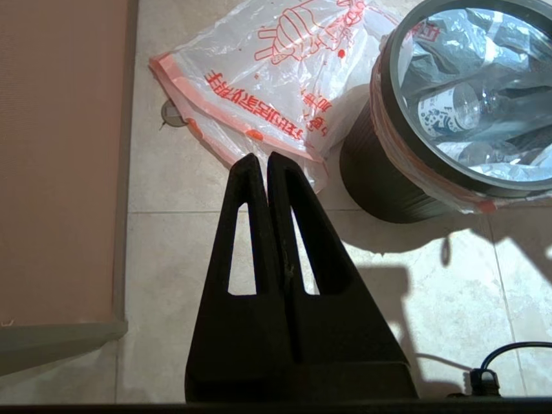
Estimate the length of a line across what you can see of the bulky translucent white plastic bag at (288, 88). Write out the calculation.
Physical size ≈ 40.9 cm
Edges: (207, 143), (395, 17)
Size in pixels = √((395 - 207)² + (143 - 17)²) = 226 px
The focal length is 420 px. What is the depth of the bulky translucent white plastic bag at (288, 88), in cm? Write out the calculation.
Distance from the camera = focal length · physical size / size in pixels = 420 · 40.9 / 226 = 76.0 cm
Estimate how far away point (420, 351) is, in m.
0.638
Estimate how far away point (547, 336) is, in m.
0.651
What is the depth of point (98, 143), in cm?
54.1
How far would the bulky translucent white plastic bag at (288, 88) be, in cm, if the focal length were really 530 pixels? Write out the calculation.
Distance from the camera = focal length · physical size / size in pixels = 530 · 40.9 / 226 = 95.9 cm
